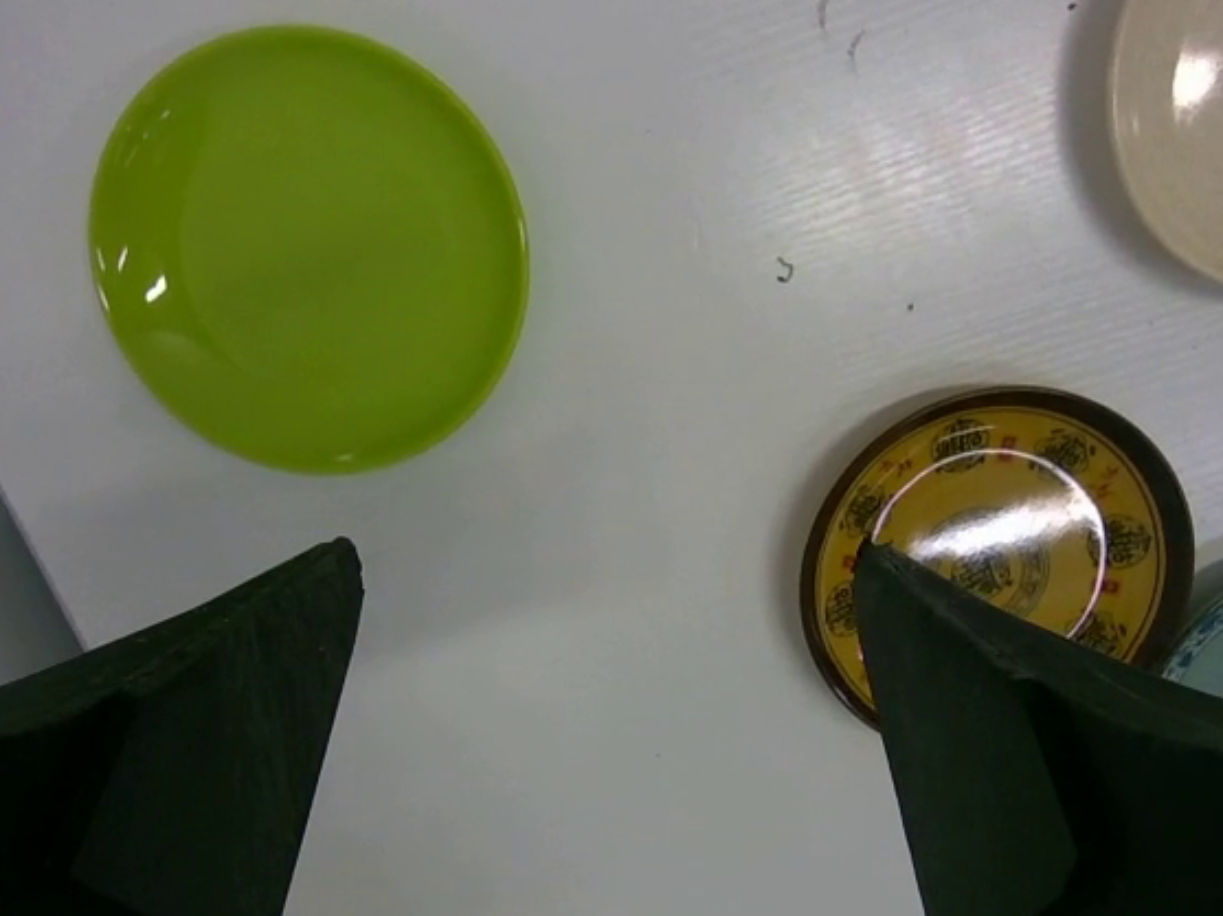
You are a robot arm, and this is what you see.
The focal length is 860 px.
| the lime green plate at column 310, row 240 est. width | 14.9 centimeters |
| the lime green plate at column 310, row 240 range from camera | 30.4 centimeters |
